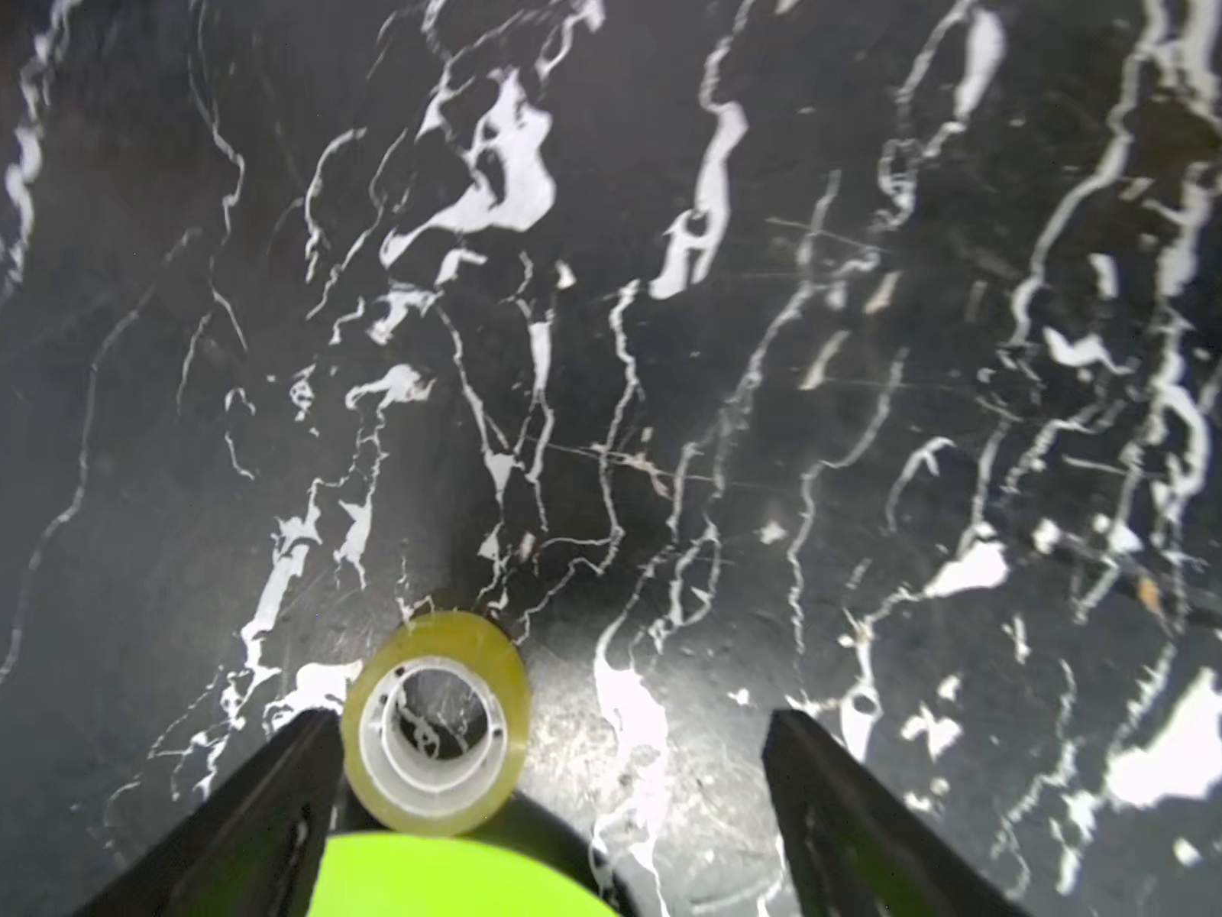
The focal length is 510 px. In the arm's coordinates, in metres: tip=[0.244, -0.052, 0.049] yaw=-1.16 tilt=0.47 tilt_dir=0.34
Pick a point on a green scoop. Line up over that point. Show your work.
Green scoop: pixel (457, 877)
Spot straight below the gripper: (552, 646)
Error right in the image ≈ -0.026 m
Error up in the image ≈ -0.051 m
Image right, in the arm's axes = (cos(yaw), sin(yaw)) = (cos(-1.16), sin(-1.16)) = (0.399, -0.917)
Image up, in the arm's axes = (-sin(yaw), cos(yaw)) = (0.917, 0.399)
Move = error right × image right + error up × image up = -0.026 × (0.399, -0.917) + (-0.051) × (0.917, 0.399) = (-0.057, 0.003) m
Goal = tip + move = (0.244, -0.052) + (-0.057, 0.003) = (0.187, -0.049) m
Length of the move = √((-0.057)² + 0.003²) = 0.057 m
Already lined up (within 0.02 m)? 0.057 ≥ 0.02, so no
